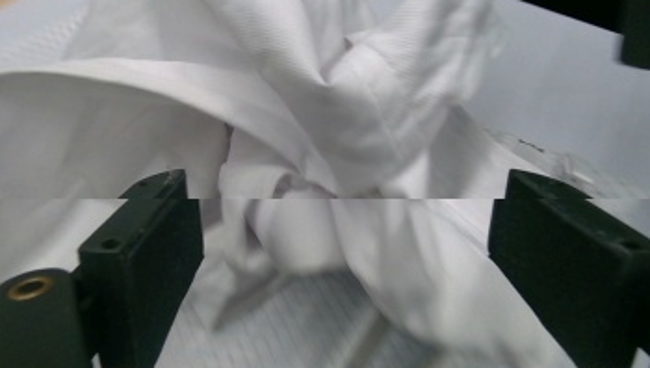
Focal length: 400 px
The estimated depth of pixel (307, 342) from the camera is 18.0 cm.
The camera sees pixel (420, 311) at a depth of 18.5 cm.
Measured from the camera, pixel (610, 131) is 25.7 cm away.
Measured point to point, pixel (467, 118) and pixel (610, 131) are 9.4 cm apart.
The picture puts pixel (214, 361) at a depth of 17.4 cm.
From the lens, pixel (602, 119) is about 26.2 cm away.
